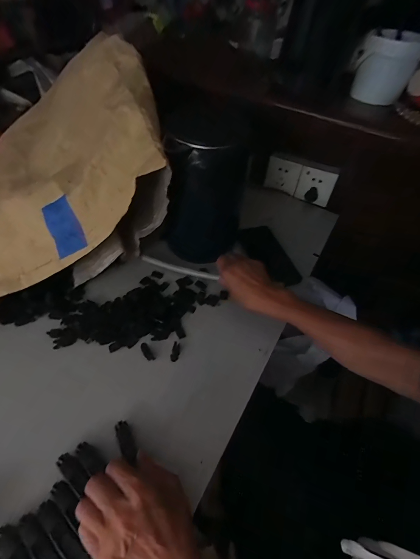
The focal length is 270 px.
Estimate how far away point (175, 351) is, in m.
0.416
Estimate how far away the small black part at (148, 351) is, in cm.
41.3
